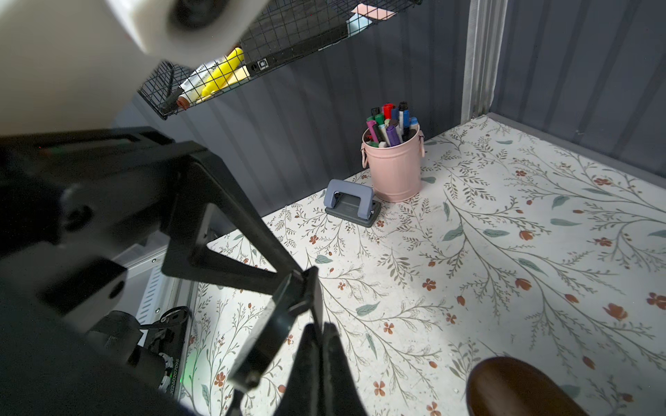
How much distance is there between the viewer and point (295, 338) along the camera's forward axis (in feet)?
1.069

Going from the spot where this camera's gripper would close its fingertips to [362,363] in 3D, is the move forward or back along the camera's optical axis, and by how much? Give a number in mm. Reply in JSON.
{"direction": "forward", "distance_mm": 185}

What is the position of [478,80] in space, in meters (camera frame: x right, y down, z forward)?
(0.365, -0.268, 0.543)

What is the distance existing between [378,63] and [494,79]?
11.02 inches

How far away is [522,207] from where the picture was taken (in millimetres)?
354

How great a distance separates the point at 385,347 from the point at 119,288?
286 millimetres

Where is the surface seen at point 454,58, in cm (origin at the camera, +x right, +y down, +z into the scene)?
(29.6, -30.6, 52.3)

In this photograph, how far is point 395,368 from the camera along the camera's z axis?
26.8 centimetres

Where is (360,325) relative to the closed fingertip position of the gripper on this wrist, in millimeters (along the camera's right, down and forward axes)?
(50, 100, 217)

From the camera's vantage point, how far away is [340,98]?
19.91 inches

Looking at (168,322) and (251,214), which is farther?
(168,322)

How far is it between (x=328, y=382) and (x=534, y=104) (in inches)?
25.03

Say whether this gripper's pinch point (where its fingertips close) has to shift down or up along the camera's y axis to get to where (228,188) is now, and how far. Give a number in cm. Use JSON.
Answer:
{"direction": "up", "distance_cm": 5.7}

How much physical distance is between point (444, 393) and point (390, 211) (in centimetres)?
25.5

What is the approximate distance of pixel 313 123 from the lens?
0.518 m

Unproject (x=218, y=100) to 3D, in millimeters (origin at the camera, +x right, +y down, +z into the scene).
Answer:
(-201, -187, 450)

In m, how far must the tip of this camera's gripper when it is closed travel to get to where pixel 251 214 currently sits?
0.057

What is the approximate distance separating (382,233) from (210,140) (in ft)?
1.259

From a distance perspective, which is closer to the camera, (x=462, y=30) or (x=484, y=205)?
(x=484, y=205)

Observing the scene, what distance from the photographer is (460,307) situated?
0.950 feet

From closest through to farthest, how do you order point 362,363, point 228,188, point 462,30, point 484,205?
point 228,188
point 362,363
point 484,205
point 462,30

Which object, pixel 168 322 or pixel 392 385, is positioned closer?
pixel 392 385

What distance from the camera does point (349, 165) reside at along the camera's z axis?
1.963ft

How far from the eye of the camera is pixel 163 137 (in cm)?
9.7

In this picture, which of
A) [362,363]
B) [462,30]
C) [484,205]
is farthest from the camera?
[462,30]

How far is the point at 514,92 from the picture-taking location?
501 mm

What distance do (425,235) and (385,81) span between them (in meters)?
0.330
